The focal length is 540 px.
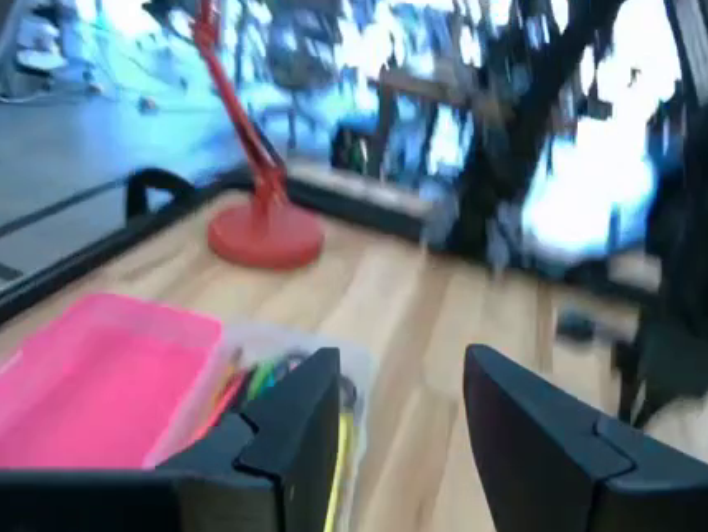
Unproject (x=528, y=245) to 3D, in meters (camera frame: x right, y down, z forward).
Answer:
(0.248, -0.029, 0.756)

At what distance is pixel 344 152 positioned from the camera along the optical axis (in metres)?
2.618

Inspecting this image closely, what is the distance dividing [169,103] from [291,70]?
994mm

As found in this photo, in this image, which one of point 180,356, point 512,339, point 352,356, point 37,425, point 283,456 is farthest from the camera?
point 512,339

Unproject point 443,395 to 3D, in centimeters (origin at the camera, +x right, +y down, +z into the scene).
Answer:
(8.3, 12.1, 49.6)

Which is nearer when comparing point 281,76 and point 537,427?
point 537,427

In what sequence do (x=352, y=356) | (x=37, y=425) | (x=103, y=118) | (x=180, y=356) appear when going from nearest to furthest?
(x=37, y=425) < (x=180, y=356) < (x=352, y=356) < (x=103, y=118)

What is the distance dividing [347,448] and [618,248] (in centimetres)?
53.1

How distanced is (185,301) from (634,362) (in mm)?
423

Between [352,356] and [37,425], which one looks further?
[352,356]

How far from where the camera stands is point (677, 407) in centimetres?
39.2

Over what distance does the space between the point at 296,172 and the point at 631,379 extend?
1.988ft

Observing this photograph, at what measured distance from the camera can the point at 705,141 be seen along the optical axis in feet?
1.275

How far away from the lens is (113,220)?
2.383 meters

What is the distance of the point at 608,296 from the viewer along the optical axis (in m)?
0.723

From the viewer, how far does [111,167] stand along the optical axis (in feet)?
9.470

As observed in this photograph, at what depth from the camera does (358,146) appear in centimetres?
251.3

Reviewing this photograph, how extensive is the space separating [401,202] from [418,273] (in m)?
0.203

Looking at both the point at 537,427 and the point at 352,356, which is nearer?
the point at 537,427

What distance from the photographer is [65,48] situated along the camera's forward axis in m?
4.104

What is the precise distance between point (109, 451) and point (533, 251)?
0.595 metres

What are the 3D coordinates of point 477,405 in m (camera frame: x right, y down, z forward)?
(0.022, 0.025, 0.094)

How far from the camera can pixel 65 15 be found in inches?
168.01
